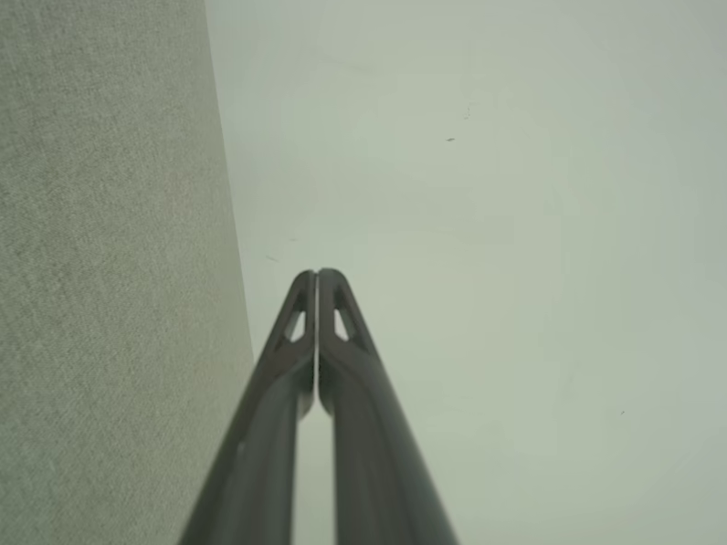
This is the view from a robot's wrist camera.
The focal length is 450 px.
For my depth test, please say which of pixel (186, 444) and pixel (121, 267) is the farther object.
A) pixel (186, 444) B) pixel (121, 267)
A) pixel (186, 444)
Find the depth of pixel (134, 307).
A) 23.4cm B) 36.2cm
A) 23.4cm
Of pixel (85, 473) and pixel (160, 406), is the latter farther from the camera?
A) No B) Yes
B) Yes
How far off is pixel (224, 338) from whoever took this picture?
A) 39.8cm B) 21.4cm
A) 39.8cm
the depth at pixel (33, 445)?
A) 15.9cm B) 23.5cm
A) 15.9cm
